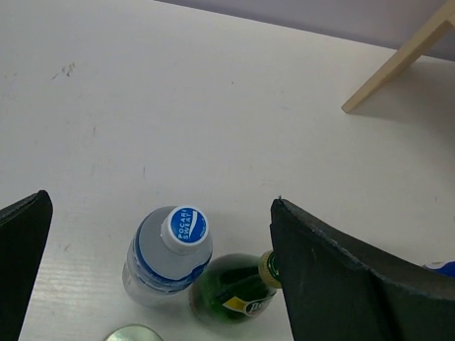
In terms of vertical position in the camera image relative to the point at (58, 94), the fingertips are further down.
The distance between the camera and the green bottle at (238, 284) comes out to 32.8 cm.
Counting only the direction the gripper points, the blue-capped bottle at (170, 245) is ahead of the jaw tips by 4.0 cm.
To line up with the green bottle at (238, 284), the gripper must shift right.
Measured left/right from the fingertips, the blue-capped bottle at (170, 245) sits 0.3 cm right.
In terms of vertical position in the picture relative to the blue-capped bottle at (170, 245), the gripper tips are further up.
